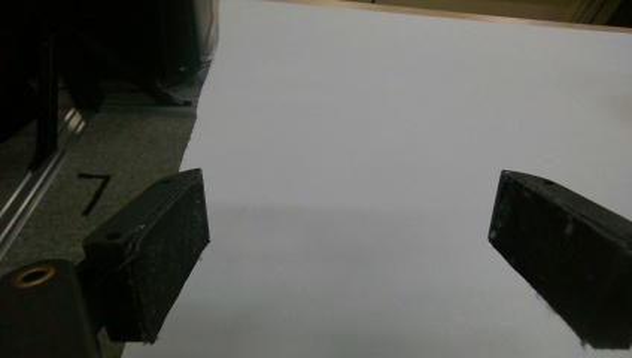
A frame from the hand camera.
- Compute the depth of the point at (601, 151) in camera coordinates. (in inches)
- Roughly 10.5 inches from the viewpoint.
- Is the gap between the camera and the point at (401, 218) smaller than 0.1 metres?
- No
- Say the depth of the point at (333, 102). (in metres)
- About 0.272 metres from the camera.
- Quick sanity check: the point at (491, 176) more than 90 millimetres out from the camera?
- Yes
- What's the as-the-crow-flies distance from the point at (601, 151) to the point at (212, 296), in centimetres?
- Just about 31.8 centimetres.
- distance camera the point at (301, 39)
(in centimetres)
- 34.9 centimetres, roughly.
